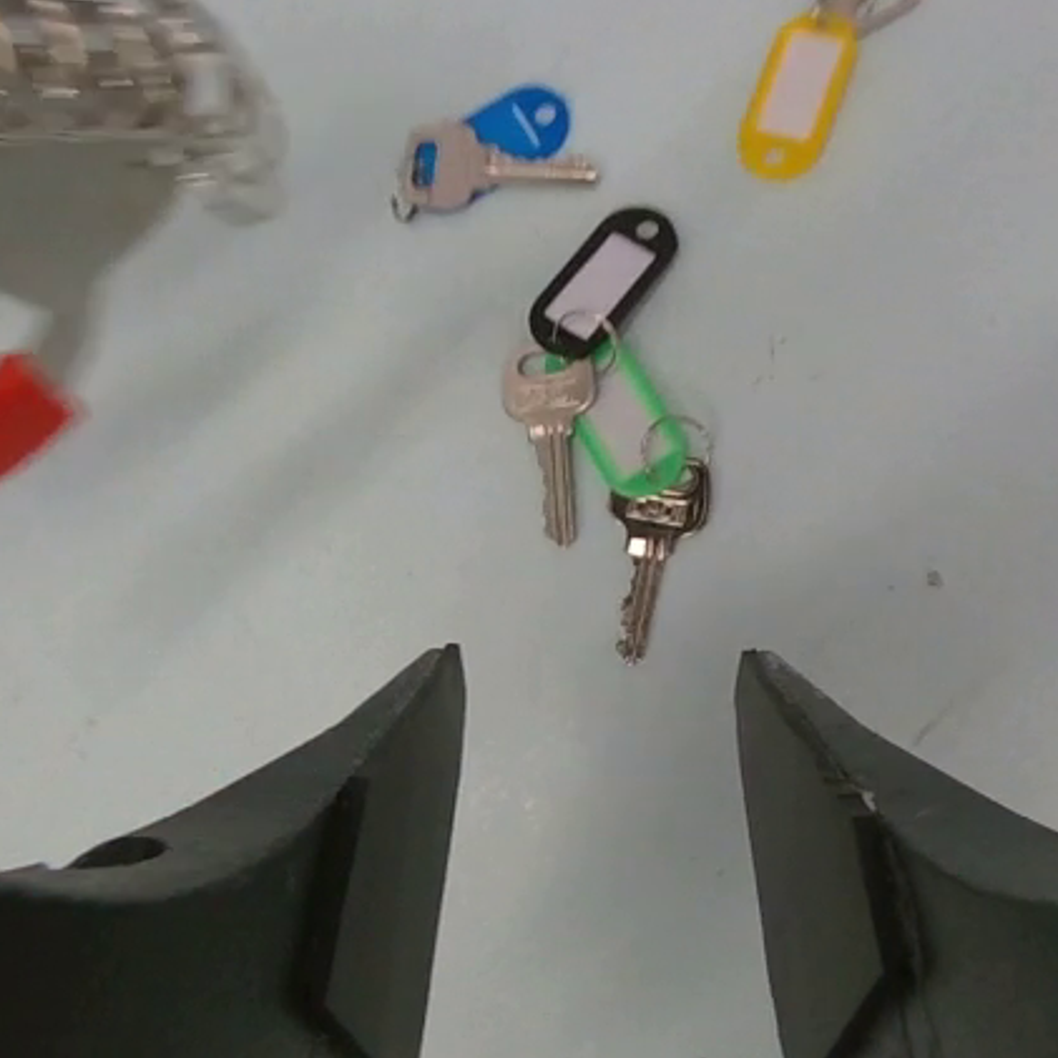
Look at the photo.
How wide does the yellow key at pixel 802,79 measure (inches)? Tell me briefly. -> 0.9 inches or so.
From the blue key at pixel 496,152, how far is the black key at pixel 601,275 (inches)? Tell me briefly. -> Looks like 1.8 inches.
